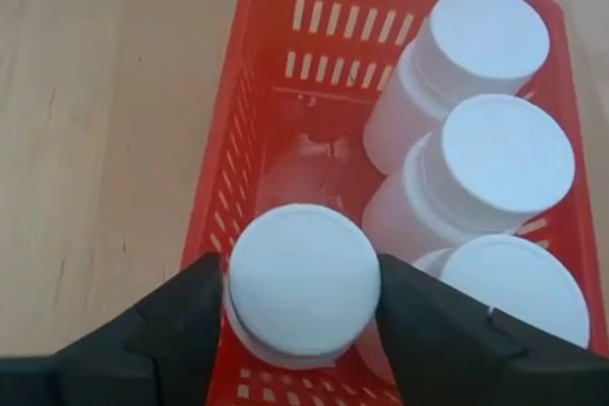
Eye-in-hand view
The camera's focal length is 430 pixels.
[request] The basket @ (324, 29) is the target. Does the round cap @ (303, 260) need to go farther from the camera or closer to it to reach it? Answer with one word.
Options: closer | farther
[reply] farther
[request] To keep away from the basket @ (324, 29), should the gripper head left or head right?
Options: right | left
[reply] left
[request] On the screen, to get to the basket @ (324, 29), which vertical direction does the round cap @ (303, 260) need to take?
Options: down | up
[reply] up
